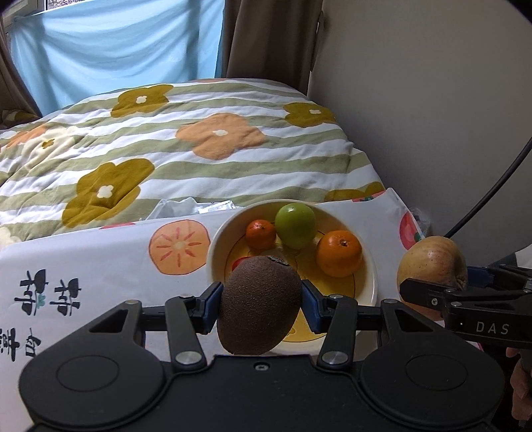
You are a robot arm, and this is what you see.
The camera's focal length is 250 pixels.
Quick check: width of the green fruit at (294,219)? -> 2 inches.
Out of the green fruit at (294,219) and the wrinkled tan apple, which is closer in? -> The wrinkled tan apple.
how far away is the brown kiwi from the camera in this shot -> 5 inches.
